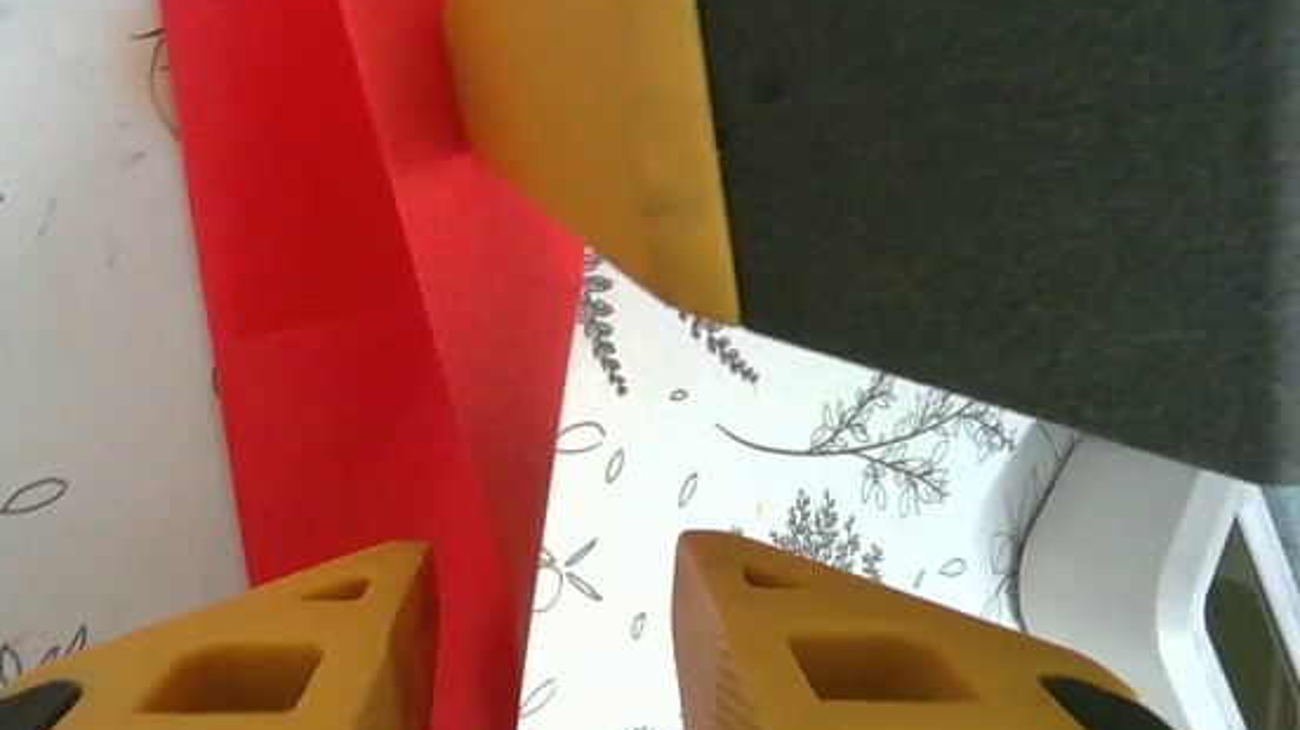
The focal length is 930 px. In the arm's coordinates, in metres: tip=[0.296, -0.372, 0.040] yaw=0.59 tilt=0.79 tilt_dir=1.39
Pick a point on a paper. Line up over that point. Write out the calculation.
Paper: pixel (335, 260)
Spot straight below the gripper: (425, 530)
Offset right in the image ~ -0.012 m
Offset up in the image ~ 0.034 m
Image right, in the arm's axes = (cos(yaw), sin(yaw)) = (cos(0.59), sin(0.59)) = (0.831, 0.556)
Image up, in the arm's axes = (-sin(yaw), cos(yaw)) = (-0.556, 0.831)
Move = offset right * image right + offset up * image up = -0.012 * (0.831, 0.556) + 0.034 * (-0.556, 0.831) = (-0.029, 0.022) m
New position = tip + move = (0.296, -0.372) + (-0.029, 0.022) = (0.267, -0.350) m
Length of the move = sqrt((-0.029)**2 + 0.022**2) = 0.036 m
Lined up before the move (within 0.02 m)? 0.036 >= 0.02, so no
